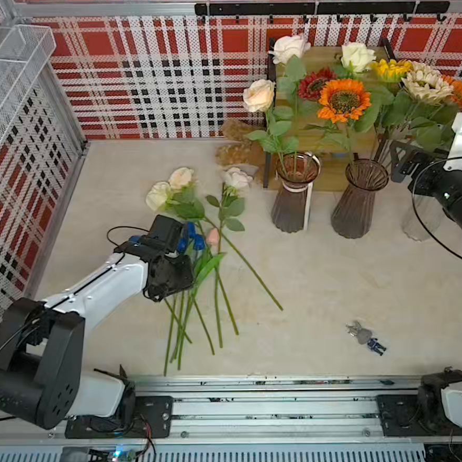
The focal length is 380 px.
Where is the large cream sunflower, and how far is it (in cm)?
(424, 80), 75.4 cm
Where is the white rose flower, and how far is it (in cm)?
(357, 57), 80.1 cm
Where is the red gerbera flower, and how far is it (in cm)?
(310, 85), 79.2 cm
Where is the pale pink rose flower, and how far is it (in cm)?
(290, 49), 79.6 cm
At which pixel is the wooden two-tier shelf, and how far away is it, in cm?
(326, 109), 70.5 cm
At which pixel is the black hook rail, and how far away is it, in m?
(229, 9), 0.902 m
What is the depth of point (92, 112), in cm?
121.4
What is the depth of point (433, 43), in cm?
102.1
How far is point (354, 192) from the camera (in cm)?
89.6
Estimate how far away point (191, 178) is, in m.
1.107
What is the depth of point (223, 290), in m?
0.923
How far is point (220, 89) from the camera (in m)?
1.152
